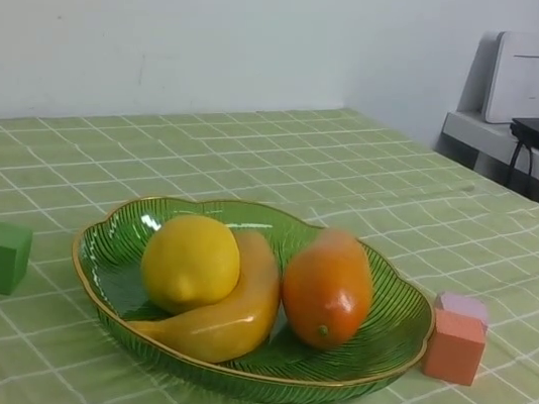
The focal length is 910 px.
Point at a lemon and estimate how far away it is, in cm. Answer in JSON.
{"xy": [191, 254], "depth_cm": 58.8}
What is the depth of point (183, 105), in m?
1.025
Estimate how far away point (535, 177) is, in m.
1.303
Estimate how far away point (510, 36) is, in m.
1.358
